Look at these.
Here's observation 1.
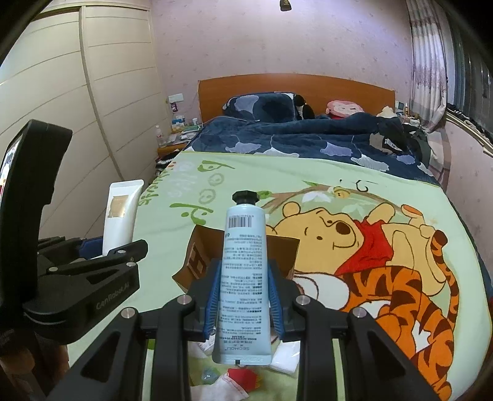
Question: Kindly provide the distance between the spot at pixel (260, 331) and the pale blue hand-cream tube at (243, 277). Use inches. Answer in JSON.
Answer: {"result_in": 1.3}

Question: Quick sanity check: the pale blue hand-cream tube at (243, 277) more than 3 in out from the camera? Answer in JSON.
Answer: {"result": true}

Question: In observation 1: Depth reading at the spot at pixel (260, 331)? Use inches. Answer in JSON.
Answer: {"result_in": 3.2}

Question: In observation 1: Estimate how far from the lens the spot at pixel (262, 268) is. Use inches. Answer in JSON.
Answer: {"result_in": 3.9}

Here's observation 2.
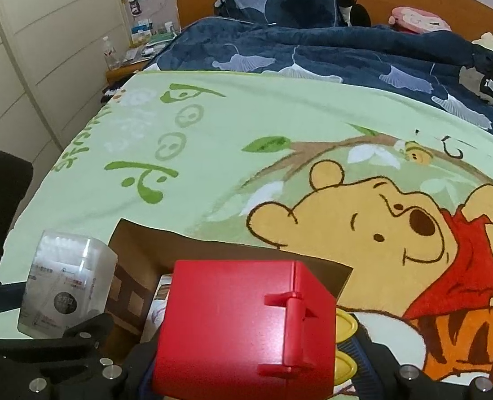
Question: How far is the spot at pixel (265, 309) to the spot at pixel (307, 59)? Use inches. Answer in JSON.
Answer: {"result_in": 39.2}

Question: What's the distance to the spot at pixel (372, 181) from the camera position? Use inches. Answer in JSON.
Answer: {"result_in": 18.7}

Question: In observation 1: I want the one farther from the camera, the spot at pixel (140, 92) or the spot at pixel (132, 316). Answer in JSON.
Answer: {"result": "spot at pixel (140, 92)"}

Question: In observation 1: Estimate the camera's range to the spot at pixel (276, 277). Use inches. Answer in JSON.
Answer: {"result_in": 3.6}

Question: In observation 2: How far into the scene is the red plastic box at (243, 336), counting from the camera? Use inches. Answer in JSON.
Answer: {"result_in": 3.0}

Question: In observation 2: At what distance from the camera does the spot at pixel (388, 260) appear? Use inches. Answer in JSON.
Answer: {"result_in": 14.6}

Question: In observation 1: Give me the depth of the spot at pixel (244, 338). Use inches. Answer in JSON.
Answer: {"result_in": 3.1}

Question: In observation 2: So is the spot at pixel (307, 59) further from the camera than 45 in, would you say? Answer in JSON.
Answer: {"result": false}

